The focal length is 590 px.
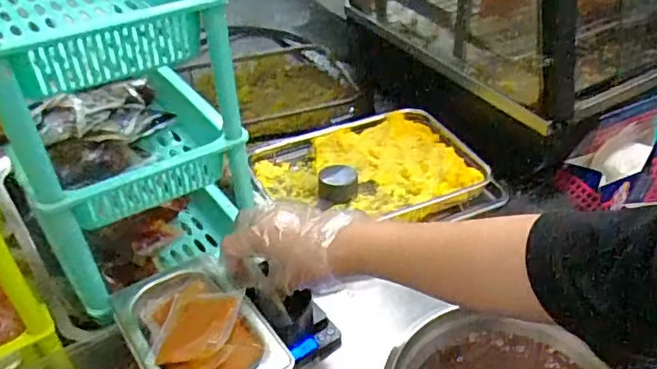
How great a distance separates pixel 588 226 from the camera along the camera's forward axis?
39.2cm

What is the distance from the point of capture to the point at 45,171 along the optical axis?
1.683ft

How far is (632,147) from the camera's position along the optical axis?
81.0 centimetres

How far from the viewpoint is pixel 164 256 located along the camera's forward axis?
74.1 cm

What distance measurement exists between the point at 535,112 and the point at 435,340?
0.362 metres

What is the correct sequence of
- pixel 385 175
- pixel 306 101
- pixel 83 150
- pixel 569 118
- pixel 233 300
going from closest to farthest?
pixel 233 300
pixel 83 150
pixel 569 118
pixel 385 175
pixel 306 101

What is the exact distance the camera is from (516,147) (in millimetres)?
816

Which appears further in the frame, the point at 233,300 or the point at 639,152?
the point at 639,152

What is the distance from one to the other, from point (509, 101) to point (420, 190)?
17.0cm

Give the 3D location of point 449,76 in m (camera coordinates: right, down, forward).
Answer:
(0.180, -0.158, 0.875)

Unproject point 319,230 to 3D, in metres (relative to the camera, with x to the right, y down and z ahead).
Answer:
(-0.007, 0.043, 0.543)

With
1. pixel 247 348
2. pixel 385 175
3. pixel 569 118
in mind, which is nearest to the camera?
pixel 247 348

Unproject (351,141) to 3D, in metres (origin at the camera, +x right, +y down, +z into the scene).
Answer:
(0.036, -0.062, 0.886)

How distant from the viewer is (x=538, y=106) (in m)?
0.774

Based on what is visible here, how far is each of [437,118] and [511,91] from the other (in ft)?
0.426

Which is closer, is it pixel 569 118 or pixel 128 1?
pixel 128 1

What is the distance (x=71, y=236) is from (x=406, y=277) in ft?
1.020

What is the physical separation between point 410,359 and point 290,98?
1.962 feet

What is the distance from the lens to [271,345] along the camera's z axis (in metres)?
0.528

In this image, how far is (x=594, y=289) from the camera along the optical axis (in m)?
0.390

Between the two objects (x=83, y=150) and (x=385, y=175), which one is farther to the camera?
(x=385, y=175)

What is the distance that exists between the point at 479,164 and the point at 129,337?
0.508 m

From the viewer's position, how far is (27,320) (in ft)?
1.853
